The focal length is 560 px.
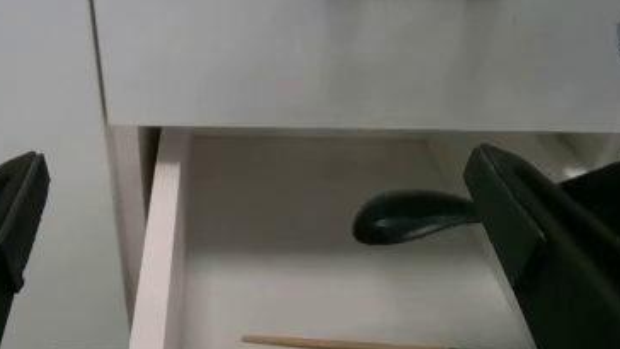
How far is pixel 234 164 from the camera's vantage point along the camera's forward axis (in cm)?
59.5

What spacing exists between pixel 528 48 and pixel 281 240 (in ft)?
0.857

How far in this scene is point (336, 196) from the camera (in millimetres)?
586

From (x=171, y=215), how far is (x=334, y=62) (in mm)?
139

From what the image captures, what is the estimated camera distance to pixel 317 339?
44.2 cm

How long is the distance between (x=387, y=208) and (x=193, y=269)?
0.232 metres

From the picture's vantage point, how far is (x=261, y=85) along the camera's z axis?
0.353m

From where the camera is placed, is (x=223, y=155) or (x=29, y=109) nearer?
(x=29, y=109)

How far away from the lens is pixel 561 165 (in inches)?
17.71

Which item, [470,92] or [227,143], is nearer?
[470,92]

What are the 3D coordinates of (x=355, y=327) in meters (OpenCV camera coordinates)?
(0.035, 0.126, 0.464)

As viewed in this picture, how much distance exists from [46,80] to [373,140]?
0.411m

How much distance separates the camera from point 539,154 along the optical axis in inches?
18.60

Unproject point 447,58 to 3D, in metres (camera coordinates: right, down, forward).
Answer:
(0.081, -0.070, 0.366)

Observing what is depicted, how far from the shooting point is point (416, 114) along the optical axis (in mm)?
386

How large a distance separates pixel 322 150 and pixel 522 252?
1.717 ft

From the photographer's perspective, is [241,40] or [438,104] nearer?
[241,40]

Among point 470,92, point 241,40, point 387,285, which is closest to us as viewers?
point 241,40

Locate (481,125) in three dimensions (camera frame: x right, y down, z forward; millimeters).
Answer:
(111, -32, 399)

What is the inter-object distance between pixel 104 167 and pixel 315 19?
16.8cm

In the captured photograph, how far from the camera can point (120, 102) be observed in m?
0.342

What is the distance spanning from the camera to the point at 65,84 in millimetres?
330

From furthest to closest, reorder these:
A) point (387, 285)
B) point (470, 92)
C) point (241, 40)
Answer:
point (387, 285) → point (470, 92) → point (241, 40)
